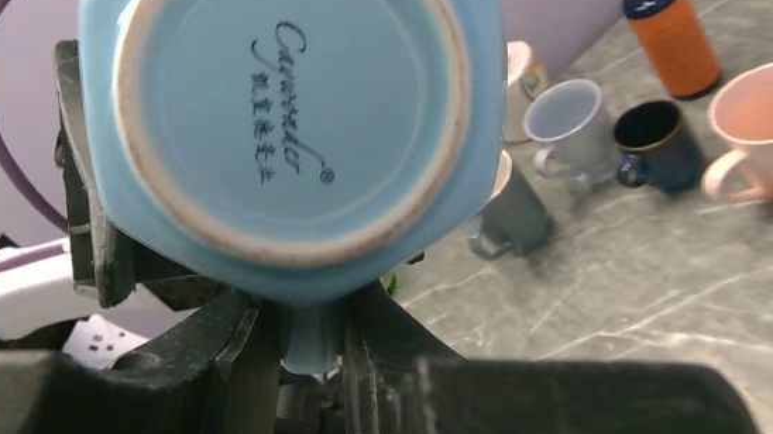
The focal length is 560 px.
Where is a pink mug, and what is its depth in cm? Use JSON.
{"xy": [739, 114], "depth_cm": 48.1}
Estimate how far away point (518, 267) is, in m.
0.633
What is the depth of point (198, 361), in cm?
7.3
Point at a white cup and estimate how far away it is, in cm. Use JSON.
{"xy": [567, 119], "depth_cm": 60.6}
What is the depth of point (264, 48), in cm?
6.8
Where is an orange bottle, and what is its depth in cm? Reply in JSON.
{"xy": [658, 10], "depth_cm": 53.8}
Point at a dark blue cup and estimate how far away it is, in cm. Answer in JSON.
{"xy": [655, 140], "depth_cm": 55.3}
